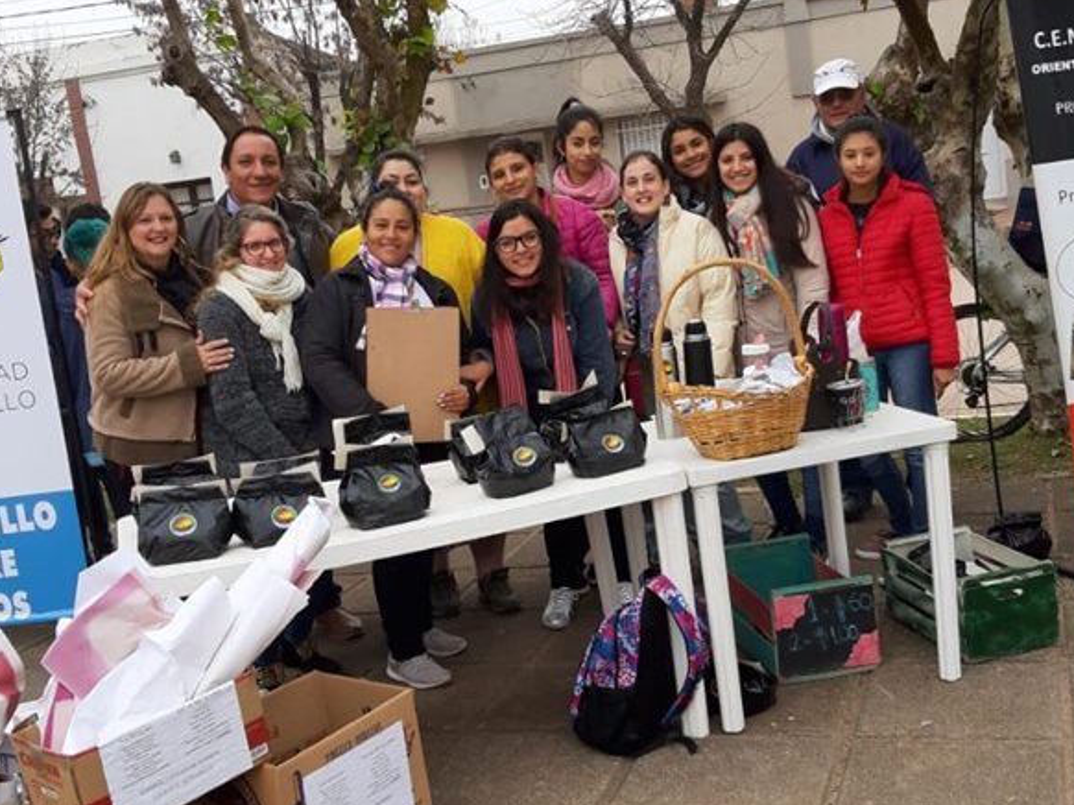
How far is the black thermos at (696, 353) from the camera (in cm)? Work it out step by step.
Edges: (695, 320), (700, 386)
True span across the view ≈ 18.4 cm
Span in pixels = √((700 − 695)² + (386 − 320)²) = 66 px
Focal length ≈ 1270 px
Depth = focal length × true span / span in pixels = 1270 × 18.4 / 66 = 354.1 cm
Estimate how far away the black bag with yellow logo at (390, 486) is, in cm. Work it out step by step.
Edges: (338, 493), (431, 493)
True span across the view ≈ 23.5 cm
Span in pixels = 431 − 338 = 93 px
Depth = focal length × true span / span in pixels = 1270 × 23.5 / 93 = 320.9 cm
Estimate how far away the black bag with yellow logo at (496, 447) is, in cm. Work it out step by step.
Edges: (449, 453), (554, 453)
True span across the view ≈ 27.3 cm
Span in pixels = 554 − 449 = 105 px
Depth = focal length × true span / span in pixels = 1270 × 27.3 / 105 = 330.2 cm
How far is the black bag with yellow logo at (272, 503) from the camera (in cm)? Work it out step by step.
Edges: (232, 497), (324, 497)
True span across the view ≈ 22.9 cm
Span in pixels = 324 − 232 = 92 px
Depth = focal length × true span / span in pixels = 1270 × 22.9 / 92 = 316.1 cm
